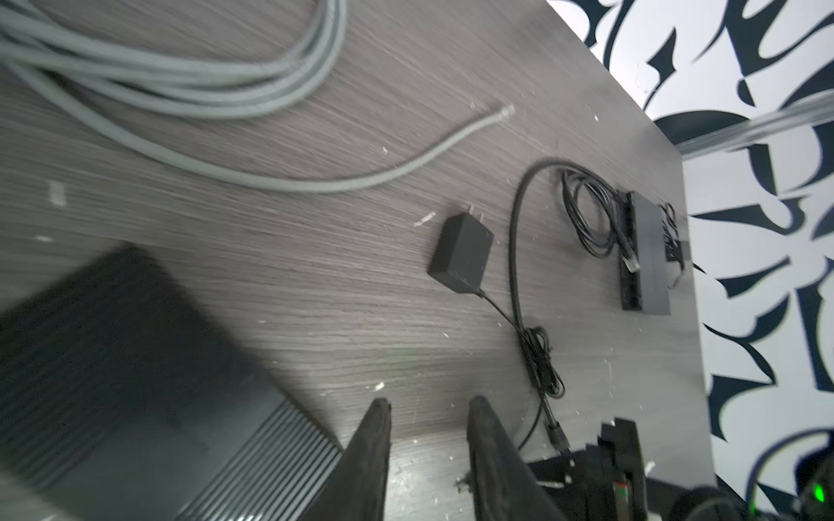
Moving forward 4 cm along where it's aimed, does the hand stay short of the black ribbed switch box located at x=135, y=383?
no

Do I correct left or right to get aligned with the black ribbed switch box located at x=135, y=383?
left

